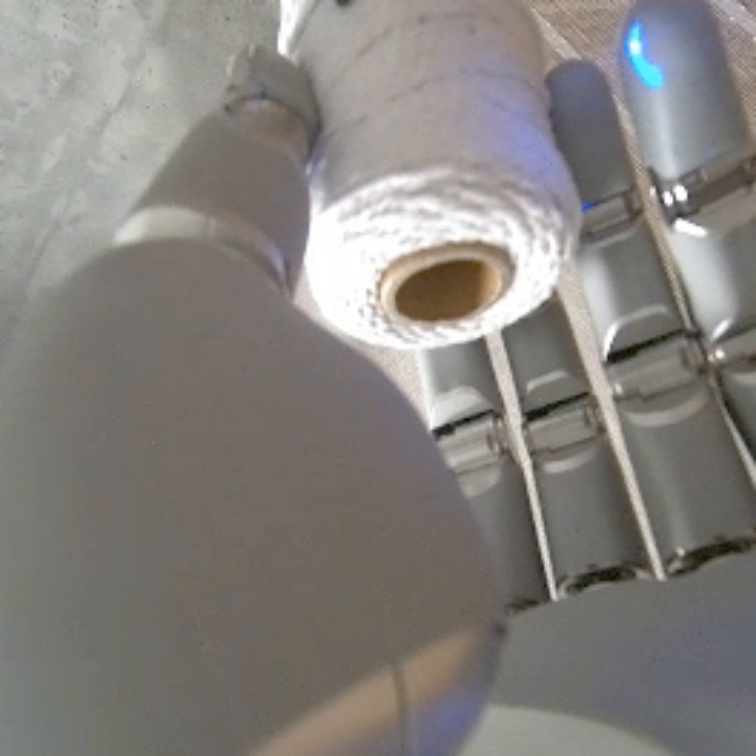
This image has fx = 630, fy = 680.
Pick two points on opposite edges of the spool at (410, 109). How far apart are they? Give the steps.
Physical size ≈ 4.2 cm
Opposite edges: (319, 120), (546, 93)
Apparent size = sqrt((546 - 319)^2 + (120 - 93)^2) = 229 px
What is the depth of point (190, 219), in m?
0.08
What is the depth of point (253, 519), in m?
0.05
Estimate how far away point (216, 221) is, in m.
0.08
